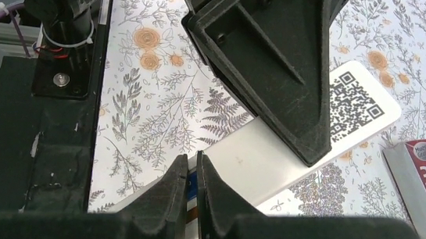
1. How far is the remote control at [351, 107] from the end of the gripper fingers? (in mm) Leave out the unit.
77
